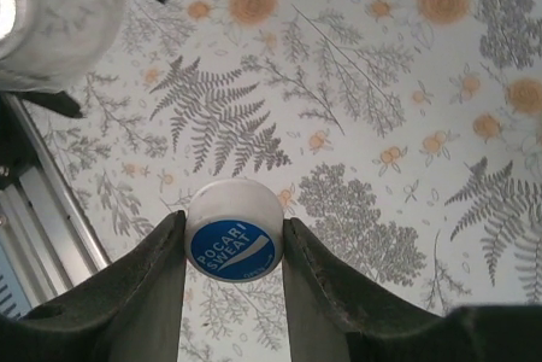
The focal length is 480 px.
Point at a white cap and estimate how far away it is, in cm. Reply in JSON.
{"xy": [233, 238], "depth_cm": 13.5}
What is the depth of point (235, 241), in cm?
13.6
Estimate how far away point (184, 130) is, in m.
0.45
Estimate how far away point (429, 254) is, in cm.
37.0
